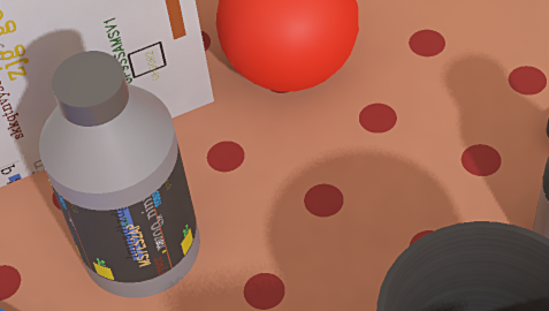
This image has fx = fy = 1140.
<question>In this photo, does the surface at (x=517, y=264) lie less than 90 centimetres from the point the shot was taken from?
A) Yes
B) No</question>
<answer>A)</answer>
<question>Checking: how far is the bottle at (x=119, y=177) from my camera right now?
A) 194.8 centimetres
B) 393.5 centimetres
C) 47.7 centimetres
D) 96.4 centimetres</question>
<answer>C)</answer>
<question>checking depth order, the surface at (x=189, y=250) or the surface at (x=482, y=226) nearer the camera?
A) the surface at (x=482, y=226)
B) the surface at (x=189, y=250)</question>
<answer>A)</answer>
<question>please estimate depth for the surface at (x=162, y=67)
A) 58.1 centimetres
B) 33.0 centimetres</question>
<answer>A)</answer>
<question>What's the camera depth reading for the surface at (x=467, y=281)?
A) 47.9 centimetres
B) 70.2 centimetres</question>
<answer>A)</answer>
